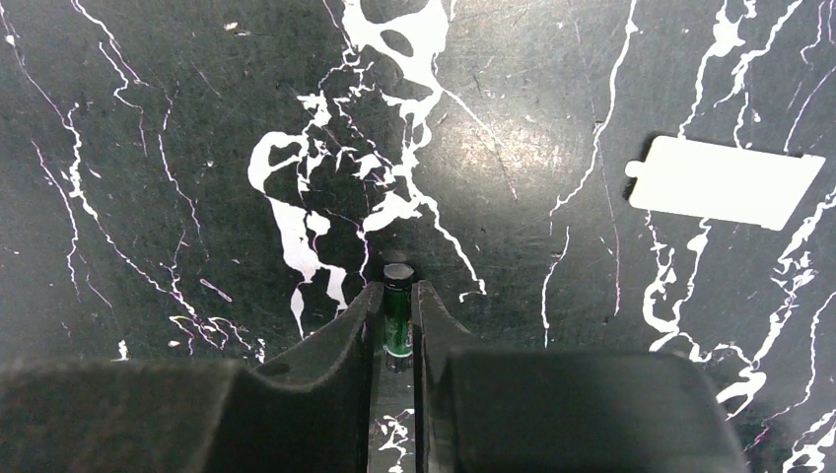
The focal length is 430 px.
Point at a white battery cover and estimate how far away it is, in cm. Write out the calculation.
Position in the image: (725, 181)
Opposite edges: (717, 219), (727, 147)
Size in the image = √((727 - 717)² + (219 - 147)²) = 73 px
True size ≈ 2.5 cm
Distance = focal length · true size / size in the image = 430 · 2.5 / 73 = 14.7 cm
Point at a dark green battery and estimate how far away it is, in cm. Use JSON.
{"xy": [398, 313], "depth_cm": 14.8}
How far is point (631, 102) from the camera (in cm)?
12.8
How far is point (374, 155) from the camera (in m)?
0.129
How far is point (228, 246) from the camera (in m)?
0.139
